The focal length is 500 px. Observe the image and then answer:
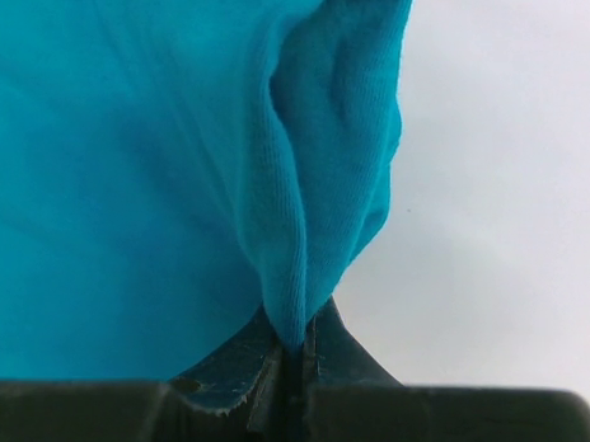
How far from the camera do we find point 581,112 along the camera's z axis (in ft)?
0.936

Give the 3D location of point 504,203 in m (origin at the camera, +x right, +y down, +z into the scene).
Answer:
(0.138, -0.011, 0.324)

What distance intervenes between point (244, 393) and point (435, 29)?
0.330 m

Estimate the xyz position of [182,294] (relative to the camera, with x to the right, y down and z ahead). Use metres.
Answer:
(-0.045, 0.029, 0.200)

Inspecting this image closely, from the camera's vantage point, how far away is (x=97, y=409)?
3.3 cm

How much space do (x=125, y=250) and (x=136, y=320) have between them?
29 millimetres

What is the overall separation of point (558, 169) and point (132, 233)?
0.247 metres

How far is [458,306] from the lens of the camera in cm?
35.7

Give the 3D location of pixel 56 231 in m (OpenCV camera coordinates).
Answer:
(-0.100, 0.005, 0.213)

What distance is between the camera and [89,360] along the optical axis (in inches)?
8.49

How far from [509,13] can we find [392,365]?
27.2 centimetres

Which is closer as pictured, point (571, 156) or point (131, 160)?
point (131, 160)

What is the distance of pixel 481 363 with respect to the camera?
0.349 meters

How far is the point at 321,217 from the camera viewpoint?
11.4cm

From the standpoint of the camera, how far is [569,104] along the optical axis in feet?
0.949

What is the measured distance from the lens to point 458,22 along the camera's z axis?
33.0cm

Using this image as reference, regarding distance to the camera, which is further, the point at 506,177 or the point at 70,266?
the point at 506,177

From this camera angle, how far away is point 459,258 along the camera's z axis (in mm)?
351

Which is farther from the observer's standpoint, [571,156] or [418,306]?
[418,306]

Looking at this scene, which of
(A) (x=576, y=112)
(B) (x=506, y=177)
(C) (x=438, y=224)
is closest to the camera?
(A) (x=576, y=112)

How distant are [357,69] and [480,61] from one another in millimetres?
249

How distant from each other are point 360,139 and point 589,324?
26.1cm

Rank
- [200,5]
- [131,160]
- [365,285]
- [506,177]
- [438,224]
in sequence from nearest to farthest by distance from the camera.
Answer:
[200,5] → [131,160] → [506,177] → [438,224] → [365,285]
